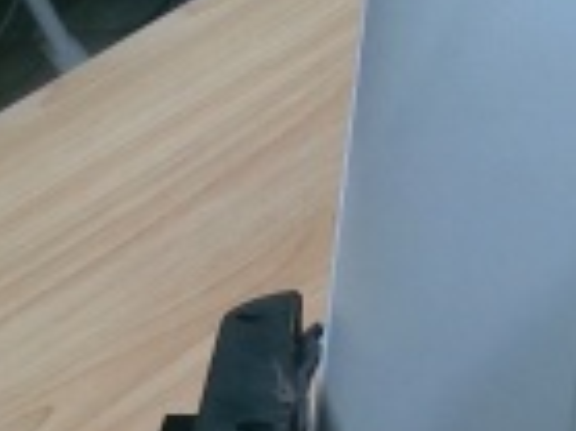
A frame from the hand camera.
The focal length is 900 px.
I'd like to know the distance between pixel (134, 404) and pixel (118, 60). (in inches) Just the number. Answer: 7.4
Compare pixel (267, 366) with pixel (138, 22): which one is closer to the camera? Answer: pixel (267, 366)
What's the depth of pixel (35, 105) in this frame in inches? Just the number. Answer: 15.4
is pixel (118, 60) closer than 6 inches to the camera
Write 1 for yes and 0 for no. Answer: 0
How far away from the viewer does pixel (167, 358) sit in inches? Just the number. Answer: 10.3
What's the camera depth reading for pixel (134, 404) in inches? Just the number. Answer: 9.9
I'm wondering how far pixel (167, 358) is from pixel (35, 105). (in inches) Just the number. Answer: 6.8
